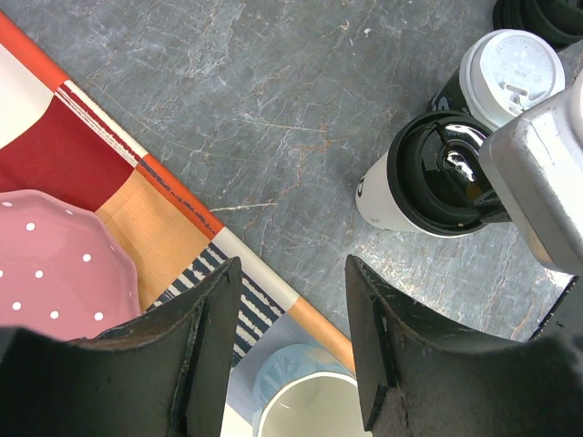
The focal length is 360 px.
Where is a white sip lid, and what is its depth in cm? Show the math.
Position in the image: (511, 70)
Opposite edges: (465, 97), (550, 46)
Size in the image = sqrt((550 - 465)**2 + (97 - 46)**2) = 99 px
Real size ~ 8.3 cm
Distance = focal length * real size / size in the image = 360 * 8.3 / 99 = 30.2 cm
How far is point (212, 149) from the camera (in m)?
0.337
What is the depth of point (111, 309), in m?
0.299
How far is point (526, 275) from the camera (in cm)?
38.1
